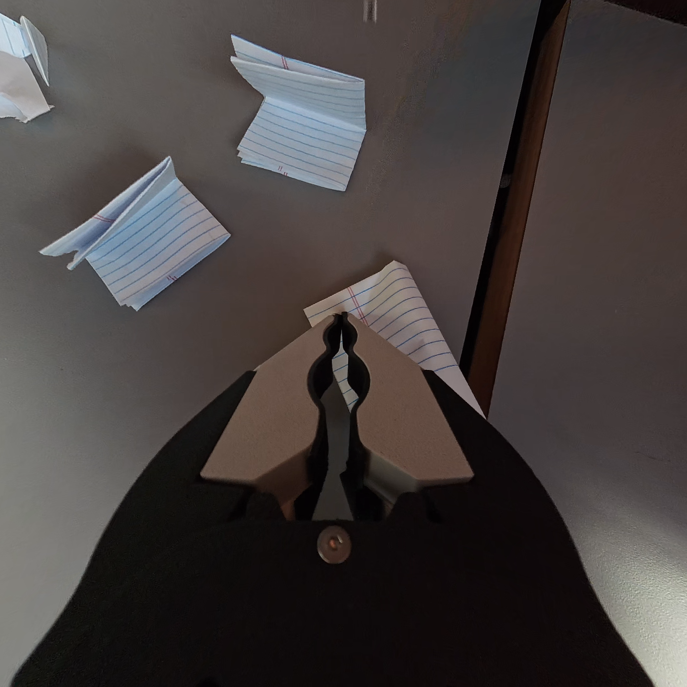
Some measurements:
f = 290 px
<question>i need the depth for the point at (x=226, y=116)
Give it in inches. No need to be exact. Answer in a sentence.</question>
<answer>From where the picture was taken, the point at (x=226, y=116) is about 7 in away.</answer>
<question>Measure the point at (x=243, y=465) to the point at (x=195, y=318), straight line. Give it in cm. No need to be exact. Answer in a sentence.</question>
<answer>The direct distance between the point at (x=243, y=465) and the point at (x=195, y=318) works out to 11 cm.</answer>
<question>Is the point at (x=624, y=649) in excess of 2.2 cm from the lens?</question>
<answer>Yes.</answer>
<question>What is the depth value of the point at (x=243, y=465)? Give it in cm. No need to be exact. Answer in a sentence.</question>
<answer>The camera is separated from the point at (x=243, y=465) by 7 cm.</answer>
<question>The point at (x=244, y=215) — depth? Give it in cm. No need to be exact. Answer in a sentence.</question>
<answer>From where the picture was taken, the point at (x=244, y=215) is about 16 cm away.</answer>
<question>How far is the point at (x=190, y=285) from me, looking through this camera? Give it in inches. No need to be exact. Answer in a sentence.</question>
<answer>The distance from the camera to the point at (x=190, y=285) is 6 in.</answer>
